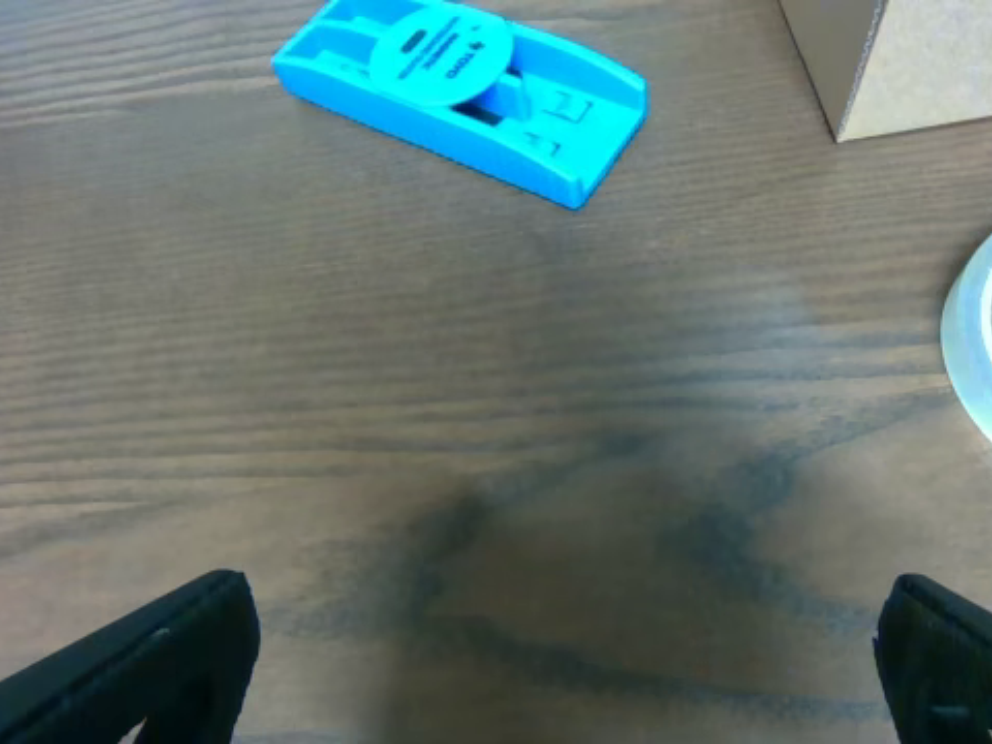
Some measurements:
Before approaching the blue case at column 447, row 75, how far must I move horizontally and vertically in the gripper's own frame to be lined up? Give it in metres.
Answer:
left 0.040 metres / up 0.062 metres
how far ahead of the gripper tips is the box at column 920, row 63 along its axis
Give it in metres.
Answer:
approx. 0.164 metres
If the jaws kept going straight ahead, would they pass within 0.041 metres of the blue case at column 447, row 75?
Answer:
no
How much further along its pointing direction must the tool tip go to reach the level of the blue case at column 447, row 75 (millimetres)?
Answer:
approx. 187 millimetres
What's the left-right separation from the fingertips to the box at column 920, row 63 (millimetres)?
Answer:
right 115 millimetres
